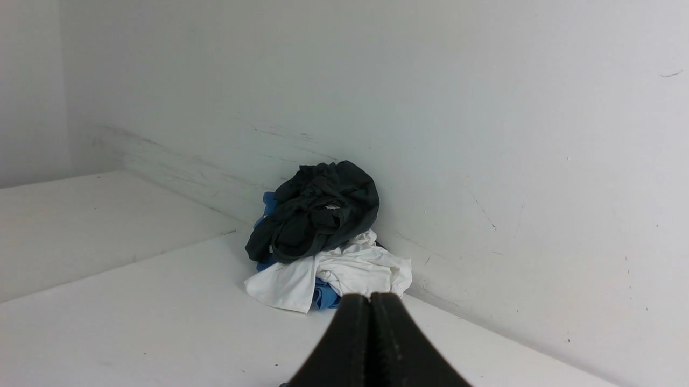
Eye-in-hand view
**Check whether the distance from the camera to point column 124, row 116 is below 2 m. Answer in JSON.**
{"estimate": true}

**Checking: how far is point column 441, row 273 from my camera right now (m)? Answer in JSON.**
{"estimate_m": 0.900}

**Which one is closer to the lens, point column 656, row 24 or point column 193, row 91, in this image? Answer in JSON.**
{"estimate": "point column 656, row 24"}

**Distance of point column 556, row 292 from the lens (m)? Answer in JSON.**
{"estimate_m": 0.775}

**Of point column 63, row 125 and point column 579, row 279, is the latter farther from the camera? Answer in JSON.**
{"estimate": false}

